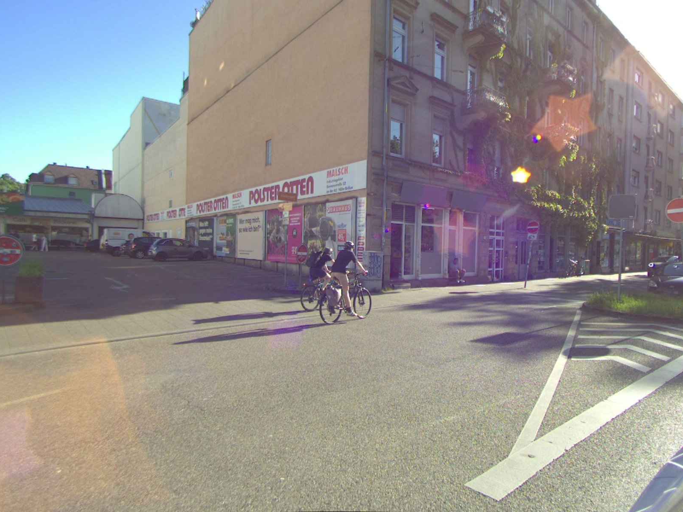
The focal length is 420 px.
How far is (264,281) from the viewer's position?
1667 cm

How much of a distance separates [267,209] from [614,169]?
89.6 ft

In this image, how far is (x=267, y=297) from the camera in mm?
12429

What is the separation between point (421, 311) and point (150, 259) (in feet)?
75.2

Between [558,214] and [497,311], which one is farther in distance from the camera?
[558,214]

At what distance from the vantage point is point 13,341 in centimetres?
705

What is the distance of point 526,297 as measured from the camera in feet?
48.5

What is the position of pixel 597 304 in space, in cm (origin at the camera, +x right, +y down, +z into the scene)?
(720, 129, 1193)

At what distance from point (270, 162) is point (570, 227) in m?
19.9

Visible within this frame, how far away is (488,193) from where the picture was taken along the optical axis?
2034cm

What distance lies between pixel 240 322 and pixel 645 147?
41502mm

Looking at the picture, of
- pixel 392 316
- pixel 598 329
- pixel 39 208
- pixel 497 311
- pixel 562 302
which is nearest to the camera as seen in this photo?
pixel 598 329

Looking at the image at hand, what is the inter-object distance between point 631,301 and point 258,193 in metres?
17.6

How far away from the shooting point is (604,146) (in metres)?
31.1

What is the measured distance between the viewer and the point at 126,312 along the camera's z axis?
957cm

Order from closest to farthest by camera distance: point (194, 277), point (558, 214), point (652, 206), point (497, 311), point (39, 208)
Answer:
point (497, 311) < point (194, 277) < point (558, 214) < point (652, 206) < point (39, 208)

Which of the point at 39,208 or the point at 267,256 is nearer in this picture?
the point at 267,256

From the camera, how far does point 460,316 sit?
10120 mm

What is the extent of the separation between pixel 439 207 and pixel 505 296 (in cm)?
547

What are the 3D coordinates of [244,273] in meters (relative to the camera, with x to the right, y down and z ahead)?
(-4.46, 0.78, 19.54)

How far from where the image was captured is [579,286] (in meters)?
19.7

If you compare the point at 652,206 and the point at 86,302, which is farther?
the point at 652,206

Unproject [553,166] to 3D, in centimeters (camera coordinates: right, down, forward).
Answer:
(1281, -524, 2560)
